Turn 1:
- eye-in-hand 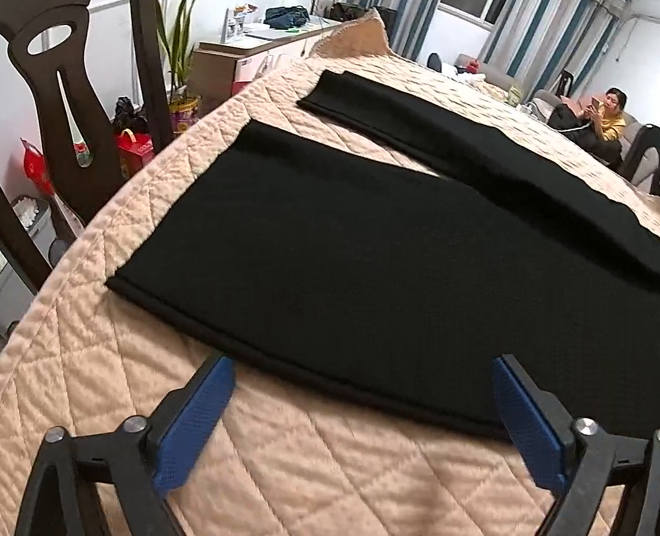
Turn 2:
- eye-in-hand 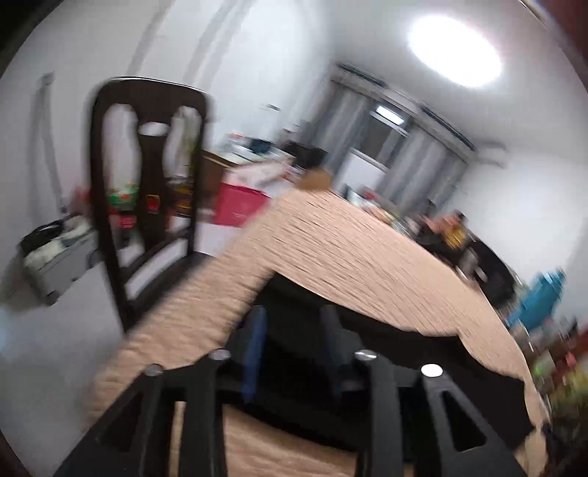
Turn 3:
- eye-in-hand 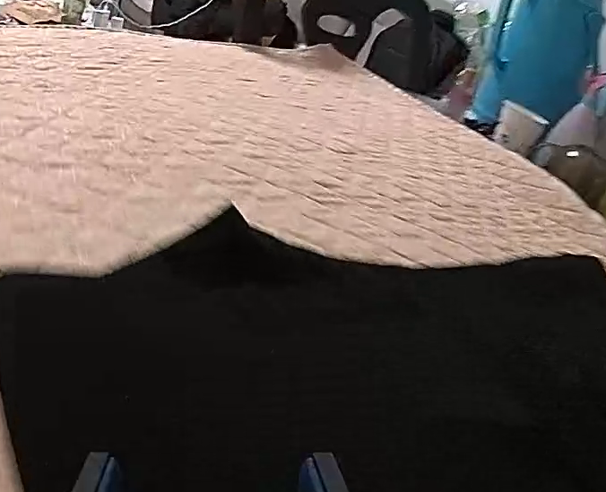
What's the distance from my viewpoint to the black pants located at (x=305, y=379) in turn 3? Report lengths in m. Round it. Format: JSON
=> {"value_m": 0.19}
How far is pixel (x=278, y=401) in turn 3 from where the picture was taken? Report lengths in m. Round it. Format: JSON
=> {"value_m": 0.18}
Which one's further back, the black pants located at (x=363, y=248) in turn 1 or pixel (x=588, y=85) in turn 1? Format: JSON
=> {"value": "pixel (x=588, y=85) in turn 1"}
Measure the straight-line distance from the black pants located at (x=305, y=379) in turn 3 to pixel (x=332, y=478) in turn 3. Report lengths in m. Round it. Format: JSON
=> {"value_m": 0.09}
